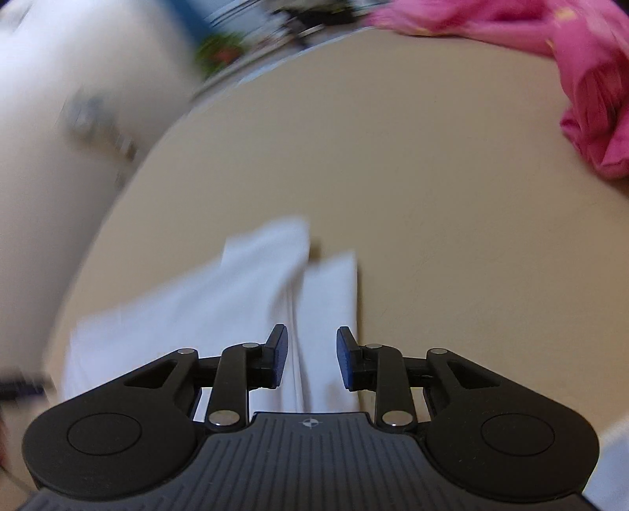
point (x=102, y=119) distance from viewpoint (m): 1.79
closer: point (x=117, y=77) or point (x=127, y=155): point (x=117, y=77)
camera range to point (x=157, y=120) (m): 2.24
